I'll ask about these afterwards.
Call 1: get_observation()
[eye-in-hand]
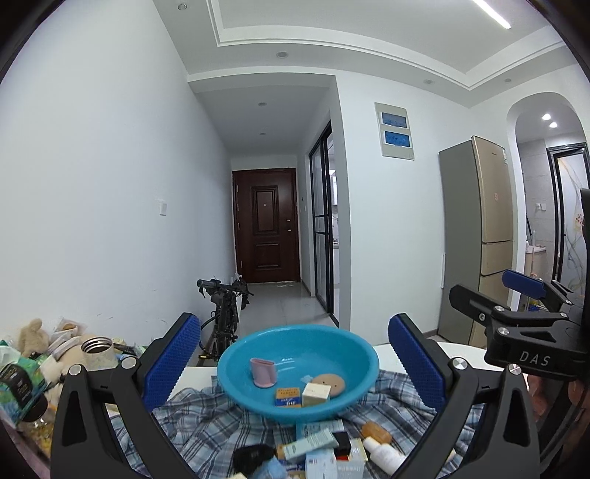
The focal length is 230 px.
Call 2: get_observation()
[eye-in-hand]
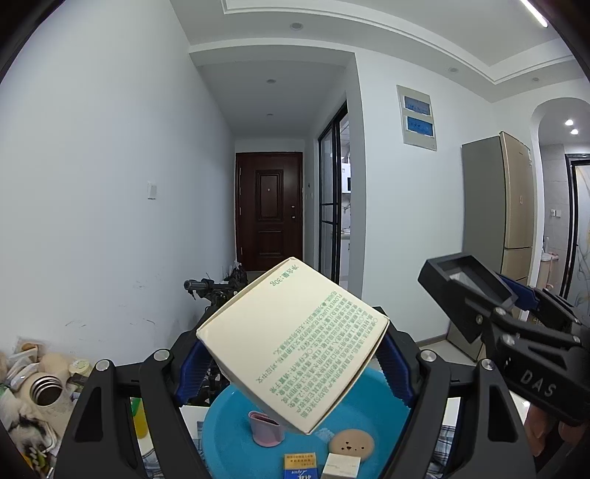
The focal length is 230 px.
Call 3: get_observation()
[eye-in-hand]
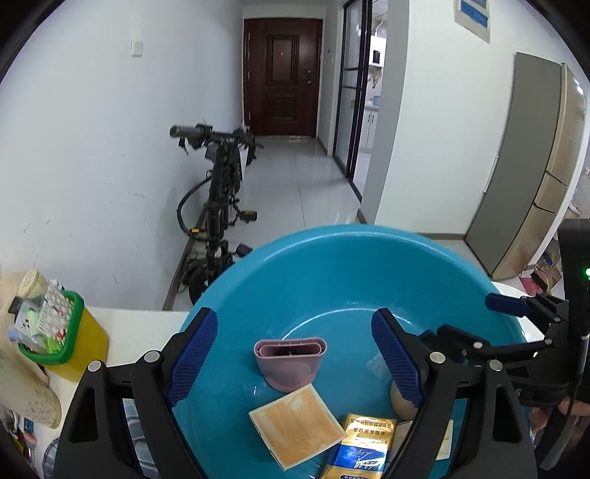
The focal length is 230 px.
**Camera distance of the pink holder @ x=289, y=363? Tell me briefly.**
Somewhere near 17.4 centimeters.

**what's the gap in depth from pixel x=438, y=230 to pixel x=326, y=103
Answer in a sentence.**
Depth difference is 118.3 centimeters.

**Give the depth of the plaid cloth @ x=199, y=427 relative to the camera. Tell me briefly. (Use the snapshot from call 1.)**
Looks like 30.9 centimeters.

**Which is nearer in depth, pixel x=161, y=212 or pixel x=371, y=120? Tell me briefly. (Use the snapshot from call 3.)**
Should be pixel x=161, y=212.

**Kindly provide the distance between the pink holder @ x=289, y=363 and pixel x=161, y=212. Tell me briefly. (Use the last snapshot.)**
~110.1 centimeters

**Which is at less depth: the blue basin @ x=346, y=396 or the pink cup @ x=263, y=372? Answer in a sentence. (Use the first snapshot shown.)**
It looks like the blue basin is nearer.

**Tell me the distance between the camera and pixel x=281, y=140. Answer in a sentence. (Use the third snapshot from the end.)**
It's roughly 331.1 centimeters from the lens.

